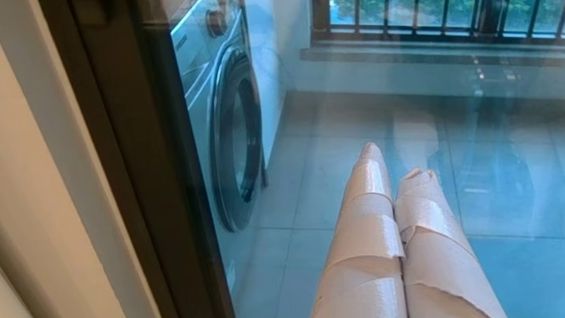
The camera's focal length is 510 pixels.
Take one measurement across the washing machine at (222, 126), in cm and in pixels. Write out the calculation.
True size: about 10.0 cm
Edge pixels: (193, 132), (260, 120)
Apparent size = sqrt((260 - 193)^2 + (132 - 120)^2) = 68 px
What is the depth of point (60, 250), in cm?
71.9
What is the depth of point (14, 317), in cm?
69.7
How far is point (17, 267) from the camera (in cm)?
74.4
